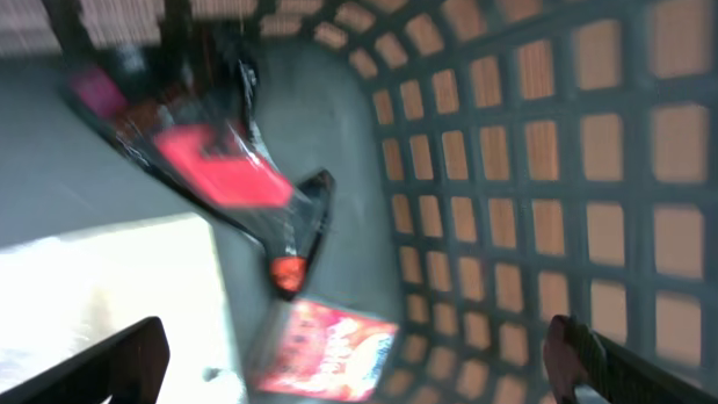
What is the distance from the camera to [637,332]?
0.484 ft

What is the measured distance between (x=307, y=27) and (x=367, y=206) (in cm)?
11.0

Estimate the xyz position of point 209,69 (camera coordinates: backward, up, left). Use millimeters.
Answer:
(-185, 66, 74)

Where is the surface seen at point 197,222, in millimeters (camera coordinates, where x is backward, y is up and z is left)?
(-191, -10, 82)

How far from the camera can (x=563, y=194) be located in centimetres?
15.7

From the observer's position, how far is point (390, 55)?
0.649 ft

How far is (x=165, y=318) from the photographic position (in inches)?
7.06

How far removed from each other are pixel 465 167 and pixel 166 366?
0.502 feet

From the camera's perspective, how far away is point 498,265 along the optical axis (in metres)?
0.19

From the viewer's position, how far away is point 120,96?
0.17 m

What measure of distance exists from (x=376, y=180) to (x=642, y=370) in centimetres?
18.6

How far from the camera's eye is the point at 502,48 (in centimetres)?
15.7

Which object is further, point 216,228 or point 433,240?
point 433,240

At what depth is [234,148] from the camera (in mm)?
193

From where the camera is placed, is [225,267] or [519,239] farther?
[225,267]

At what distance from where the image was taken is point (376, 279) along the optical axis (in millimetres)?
254

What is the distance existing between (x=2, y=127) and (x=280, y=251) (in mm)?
127

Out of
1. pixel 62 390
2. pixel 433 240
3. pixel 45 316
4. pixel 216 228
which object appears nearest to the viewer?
pixel 62 390

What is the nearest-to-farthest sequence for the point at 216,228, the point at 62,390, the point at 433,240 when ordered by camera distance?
1. the point at 62,390
2. the point at 216,228
3. the point at 433,240

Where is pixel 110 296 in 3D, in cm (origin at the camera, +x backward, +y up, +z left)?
(-16.8, -4.3, 11.2)

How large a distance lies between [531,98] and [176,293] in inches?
7.28

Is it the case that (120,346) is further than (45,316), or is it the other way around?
(45,316)

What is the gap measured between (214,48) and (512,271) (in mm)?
183
